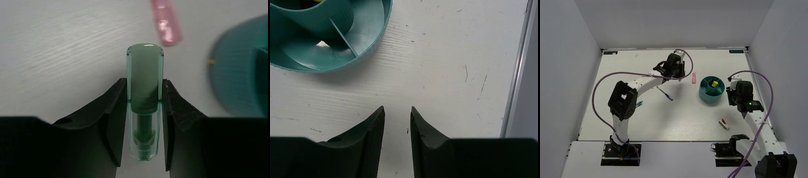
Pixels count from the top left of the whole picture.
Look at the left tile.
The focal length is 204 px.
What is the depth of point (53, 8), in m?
0.241
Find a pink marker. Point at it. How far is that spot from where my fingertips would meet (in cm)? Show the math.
Where the fingertips would meet: pixel (144, 83), depth ~ 14.9 cm
Pink marker: pixel (164, 21), depth ~ 27.8 cm
Forward = object depth - fingertip depth = 27.8 - 14.9 = 12.9 cm
Right of the fingertips ~ 2.2 cm
Down from the fingertips ~ -7.1 cm
Distance = sqrt(forward**2 + right**2 + down**2) = sqrt(12.9**2 + 2.2**2 + (-7.1)**2) = 14.9 cm
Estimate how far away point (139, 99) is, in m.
0.140
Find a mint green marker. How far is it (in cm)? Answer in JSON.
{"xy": [144, 64], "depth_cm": 14.0}
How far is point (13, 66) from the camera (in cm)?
22.9
